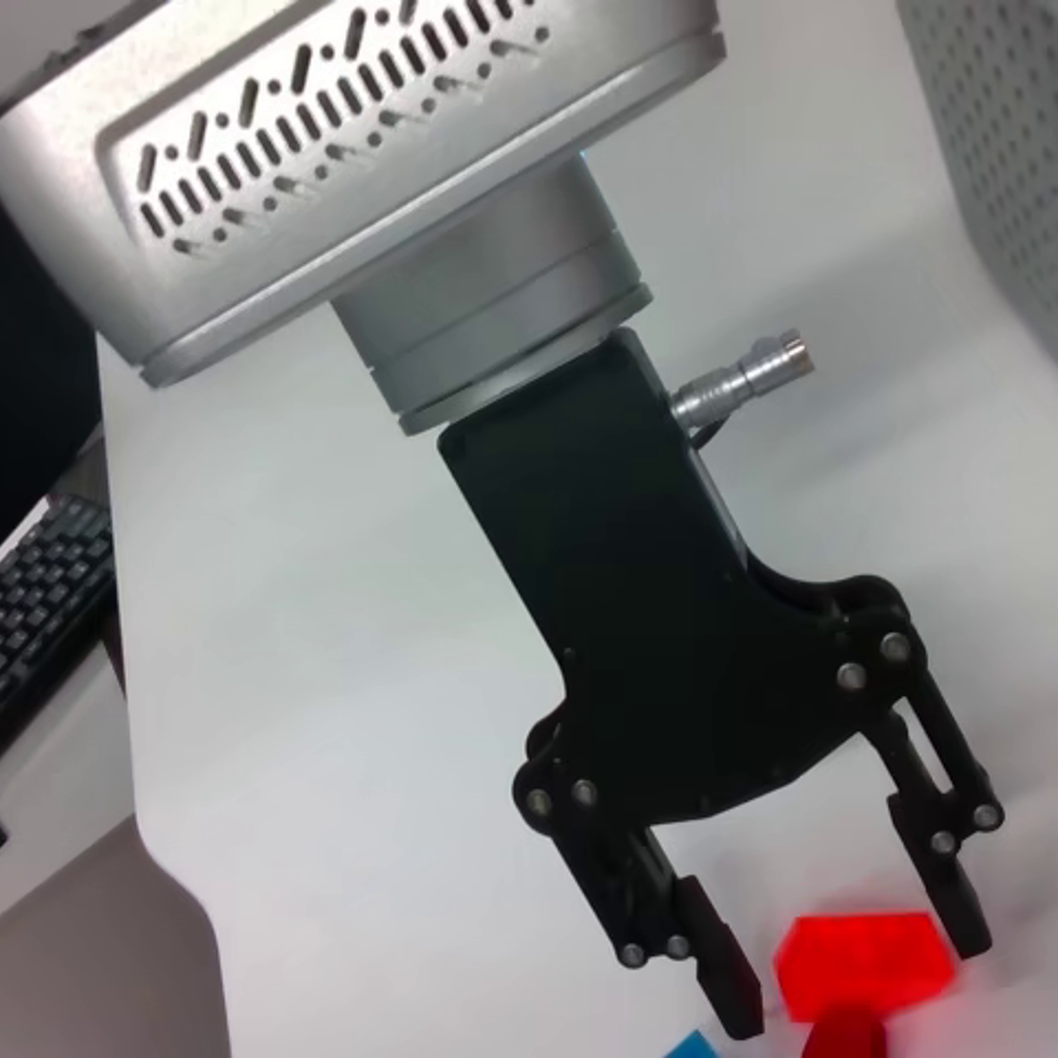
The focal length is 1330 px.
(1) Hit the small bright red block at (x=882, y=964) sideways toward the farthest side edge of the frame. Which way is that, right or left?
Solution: left
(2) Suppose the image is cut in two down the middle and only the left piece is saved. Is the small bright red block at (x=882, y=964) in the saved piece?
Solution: no
